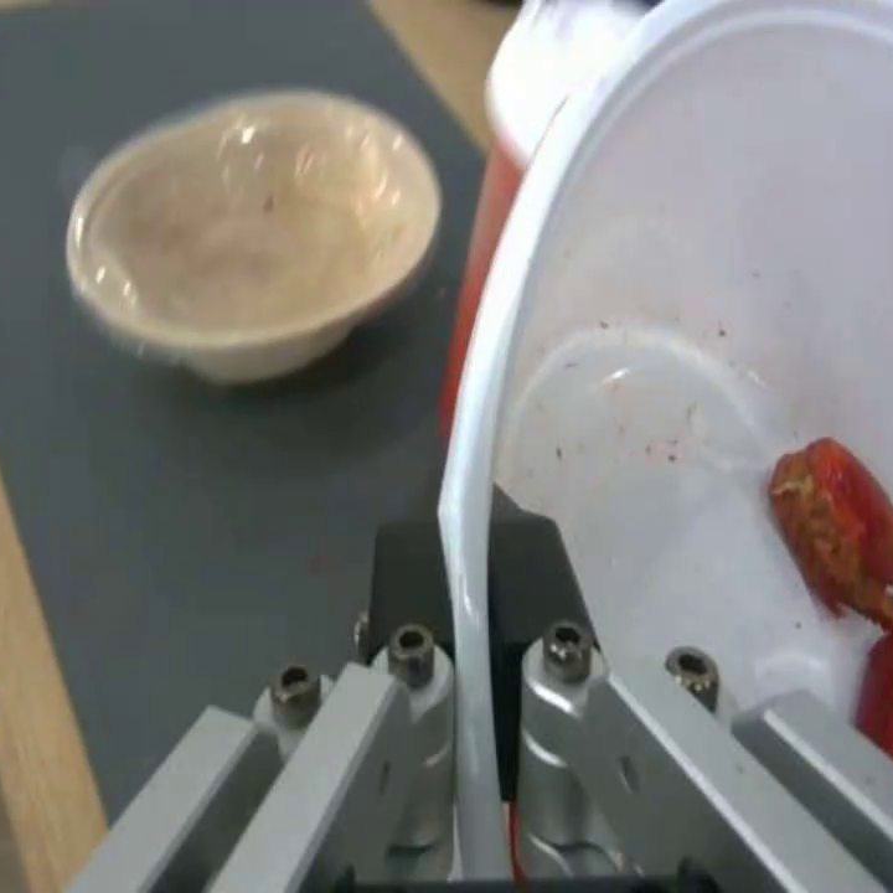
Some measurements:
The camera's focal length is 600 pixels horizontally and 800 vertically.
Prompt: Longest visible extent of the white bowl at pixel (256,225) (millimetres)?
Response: around 217 millimetres

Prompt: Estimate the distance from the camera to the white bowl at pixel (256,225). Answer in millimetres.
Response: around 393 millimetres

